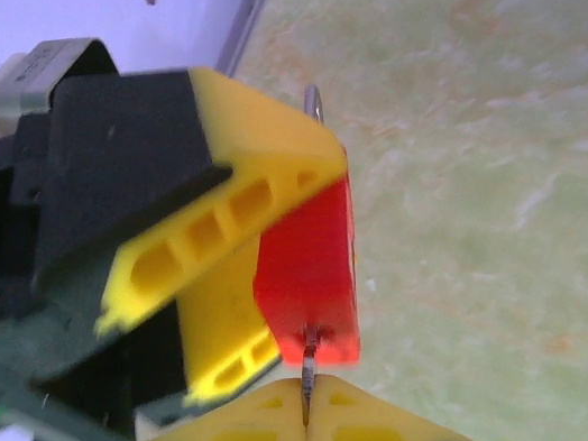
Please report the distance between the lens and pixel column 329, row 393. A rough figure will do. Write numbers in words.

eight centimetres

Distance between pixel column 329, row 393 and pixel column 442, row 406 please
A rough figure will do. Write numbers in words.

twenty-four centimetres

Kindly provide the distance between pixel column 350, row 123 and pixel column 158, row 126. A rough figure will do. Write numbers in words.

thirty-three centimetres

Pixel column 529, row 85 is how far from pixel column 352, row 176? A rough figure will do. Write numbers in words.

fifteen centimetres

What's the range from the camera to pixel column 442, row 406? A rough figure will do. Write numbers in words.

twenty-eight centimetres

Estimate the depth separation of pixel column 350, row 123 relative to pixel column 529, row 85. A rough figure will do. Write numbers in words.

ten centimetres

Tell me the distance from the camera to pixel column 140, row 149. A rough figure will do. Write numbers in words.

eight centimetres

